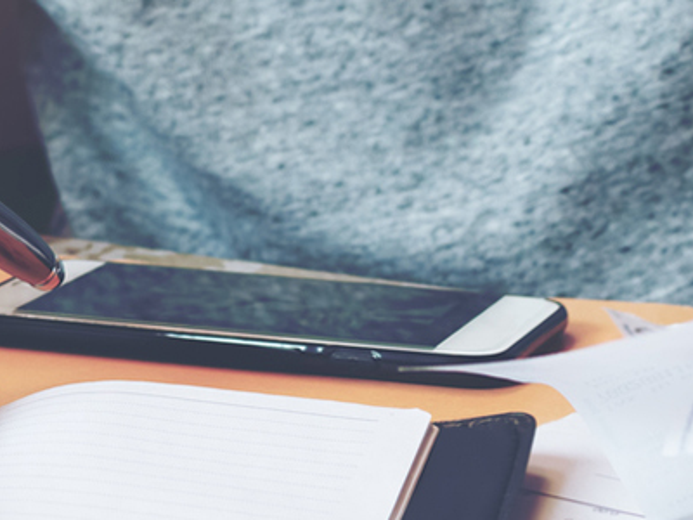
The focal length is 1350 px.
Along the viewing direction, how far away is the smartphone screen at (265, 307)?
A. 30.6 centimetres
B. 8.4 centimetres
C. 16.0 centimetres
A
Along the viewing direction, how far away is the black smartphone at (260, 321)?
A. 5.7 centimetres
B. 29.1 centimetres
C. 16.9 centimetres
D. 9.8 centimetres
B
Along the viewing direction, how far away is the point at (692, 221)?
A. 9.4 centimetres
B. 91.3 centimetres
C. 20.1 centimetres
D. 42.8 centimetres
D
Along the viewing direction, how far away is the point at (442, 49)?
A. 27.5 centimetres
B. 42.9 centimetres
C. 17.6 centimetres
B
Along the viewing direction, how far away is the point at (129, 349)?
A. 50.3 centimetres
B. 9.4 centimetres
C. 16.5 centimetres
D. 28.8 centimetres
D
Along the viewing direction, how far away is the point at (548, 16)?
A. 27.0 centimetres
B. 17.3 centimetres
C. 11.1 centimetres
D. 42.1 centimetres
D
